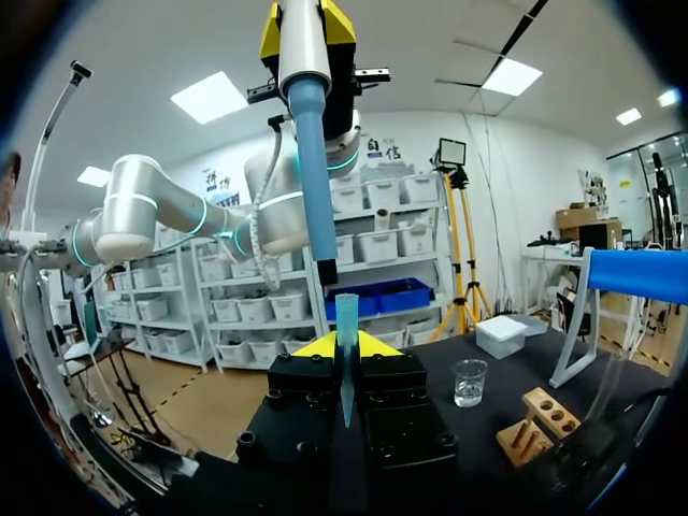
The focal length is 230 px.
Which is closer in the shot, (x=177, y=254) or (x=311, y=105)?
(x=311, y=105)

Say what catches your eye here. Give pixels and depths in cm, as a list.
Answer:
- pipette (312,161): 8.4 cm

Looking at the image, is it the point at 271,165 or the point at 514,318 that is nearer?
the point at 271,165

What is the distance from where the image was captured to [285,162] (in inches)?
12.65

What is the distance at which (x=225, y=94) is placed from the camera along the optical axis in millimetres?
1441

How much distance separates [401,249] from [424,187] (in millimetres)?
555

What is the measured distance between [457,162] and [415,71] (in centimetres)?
99.8

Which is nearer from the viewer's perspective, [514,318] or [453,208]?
[514,318]

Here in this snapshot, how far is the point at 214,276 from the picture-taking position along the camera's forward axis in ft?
6.10

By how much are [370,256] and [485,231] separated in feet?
4.95

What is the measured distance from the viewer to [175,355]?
6.277 feet

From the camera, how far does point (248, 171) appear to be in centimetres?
31.9

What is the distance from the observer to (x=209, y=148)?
236.0cm

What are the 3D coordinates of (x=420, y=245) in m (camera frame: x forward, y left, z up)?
(1.770, -0.582, 0.044)

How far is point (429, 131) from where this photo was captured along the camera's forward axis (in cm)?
227.6

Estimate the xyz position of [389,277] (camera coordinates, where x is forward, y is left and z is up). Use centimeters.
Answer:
(231.9, -42.5, -27.8)

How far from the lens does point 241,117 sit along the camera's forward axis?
1.96 metres

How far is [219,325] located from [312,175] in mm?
2297
